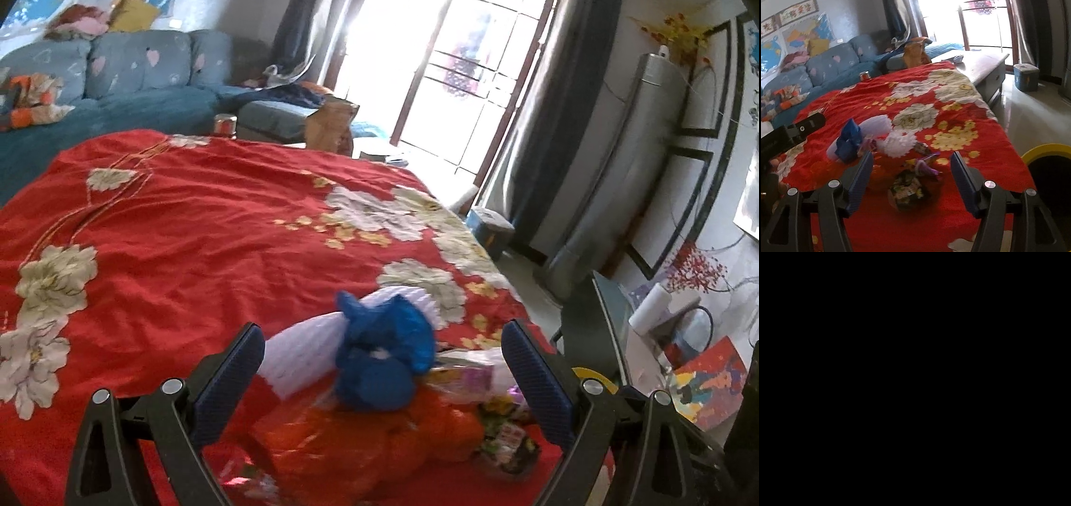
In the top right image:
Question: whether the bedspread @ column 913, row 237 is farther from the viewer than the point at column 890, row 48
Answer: no

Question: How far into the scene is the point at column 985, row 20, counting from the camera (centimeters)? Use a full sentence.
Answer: The distance between the lens and the point at column 985, row 20 is 165.1 cm.

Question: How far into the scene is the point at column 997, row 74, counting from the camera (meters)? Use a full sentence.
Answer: From the lens, the point at column 997, row 74 is about 1.095 m away.

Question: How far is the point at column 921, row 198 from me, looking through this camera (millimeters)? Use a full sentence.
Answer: Seen from the camera, the point at column 921, row 198 lies at a depth of 177 mm.

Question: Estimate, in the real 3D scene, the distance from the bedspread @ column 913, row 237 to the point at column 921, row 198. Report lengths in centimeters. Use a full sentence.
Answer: The segment joining the bedspread @ column 913, row 237 and the point at column 921, row 198 has a length of 5.4 cm.

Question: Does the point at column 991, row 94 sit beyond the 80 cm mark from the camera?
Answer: yes

